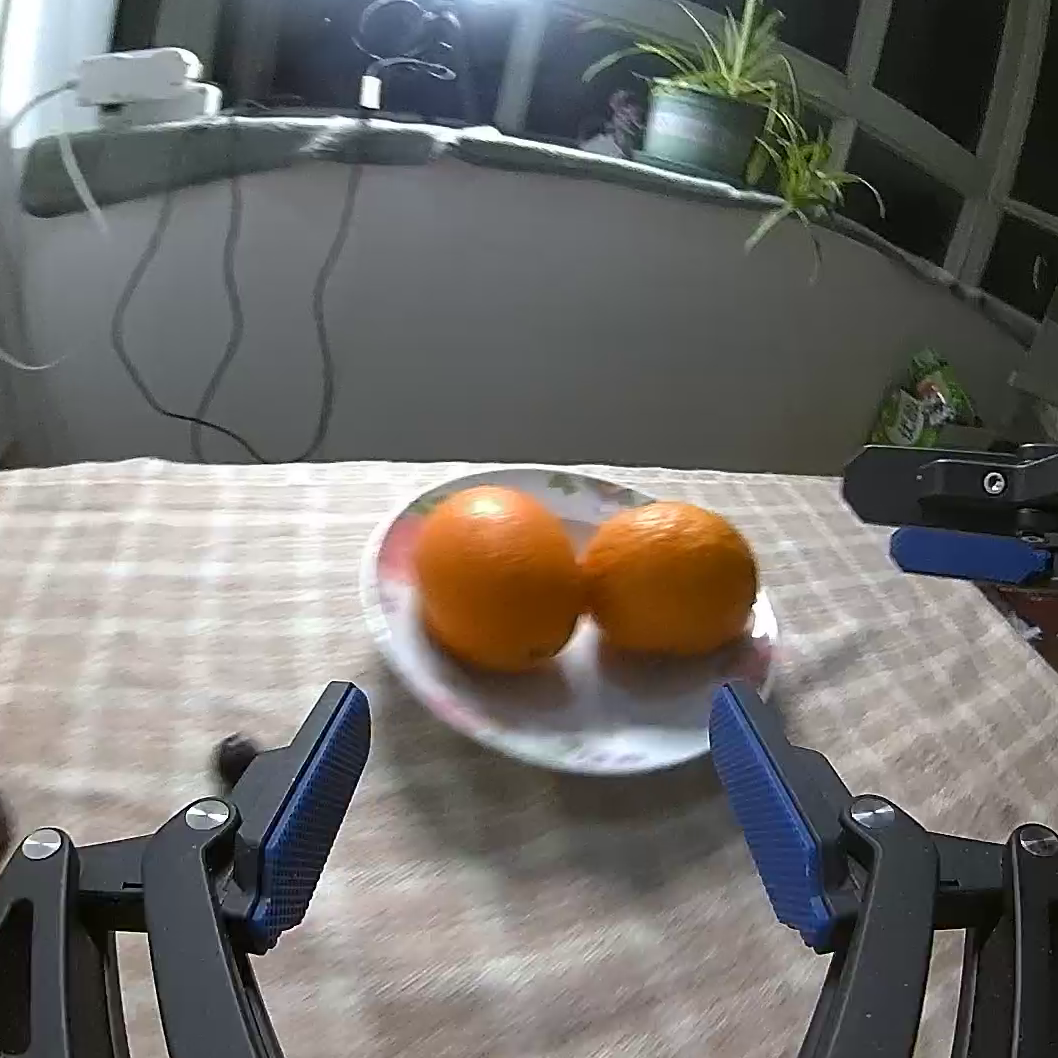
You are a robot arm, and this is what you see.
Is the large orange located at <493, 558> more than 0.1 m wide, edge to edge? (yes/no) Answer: No.
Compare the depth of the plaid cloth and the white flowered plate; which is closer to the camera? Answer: The plaid cloth is in front.
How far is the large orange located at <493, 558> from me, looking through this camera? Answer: The camera is 0.215 m from the large orange located at <493, 558>.
